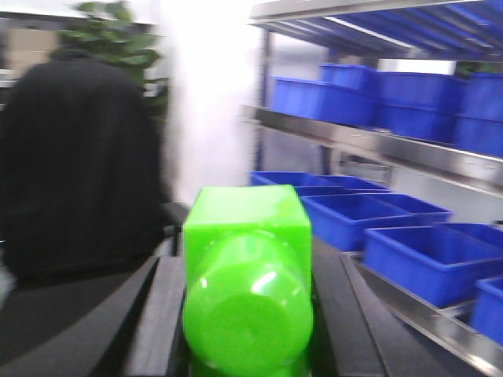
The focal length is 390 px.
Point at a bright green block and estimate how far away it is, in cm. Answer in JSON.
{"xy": [247, 275], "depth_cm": 7.8}
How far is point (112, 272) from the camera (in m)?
1.29
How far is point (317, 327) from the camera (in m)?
0.08
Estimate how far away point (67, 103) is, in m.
1.16
